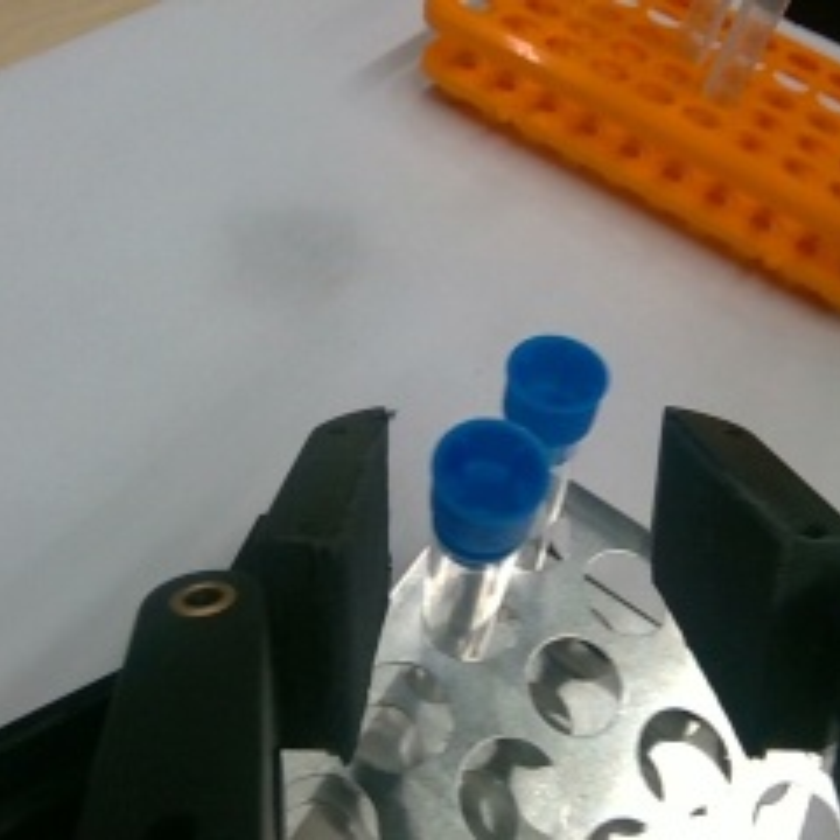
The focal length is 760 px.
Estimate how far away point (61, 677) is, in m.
0.194
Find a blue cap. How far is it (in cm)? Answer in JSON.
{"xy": [488, 495], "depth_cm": 10.2}
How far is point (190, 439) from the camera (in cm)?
24.0
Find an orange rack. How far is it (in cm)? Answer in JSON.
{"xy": [806, 173], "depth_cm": 31.3}
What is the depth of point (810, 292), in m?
0.340
